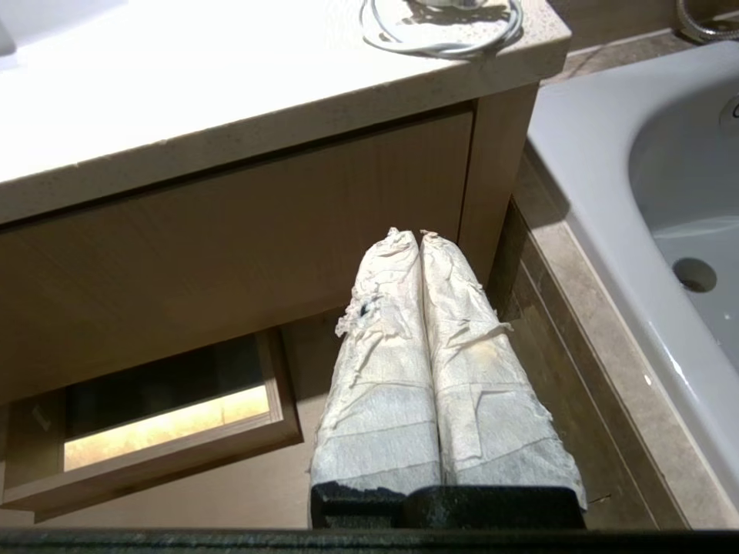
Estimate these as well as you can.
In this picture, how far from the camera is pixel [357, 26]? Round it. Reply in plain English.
The distance from the camera to pixel [357, 26] is 16in.
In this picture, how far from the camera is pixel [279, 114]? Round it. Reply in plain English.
The distance from the camera to pixel [279, 114] is 15in.
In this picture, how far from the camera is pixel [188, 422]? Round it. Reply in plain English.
The distance from the camera to pixel [188, 422] is 36in.
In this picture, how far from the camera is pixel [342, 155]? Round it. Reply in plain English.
The distance from the camera to pixel [342, 155] is 18in.
